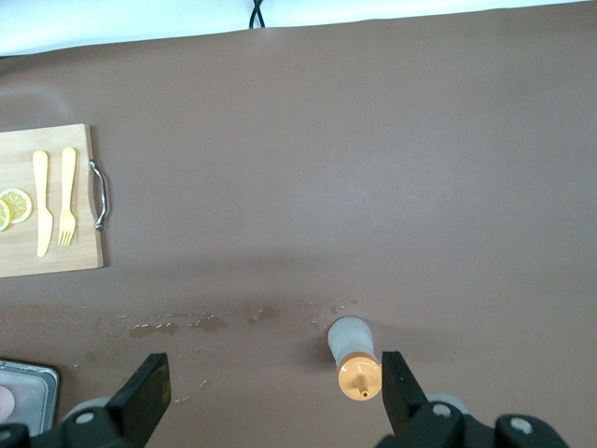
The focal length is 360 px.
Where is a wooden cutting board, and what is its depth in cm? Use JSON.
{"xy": [20, 260], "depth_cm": 59.2}
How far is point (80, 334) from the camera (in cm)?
60.7
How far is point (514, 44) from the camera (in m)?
0.574
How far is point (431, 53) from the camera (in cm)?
58.0
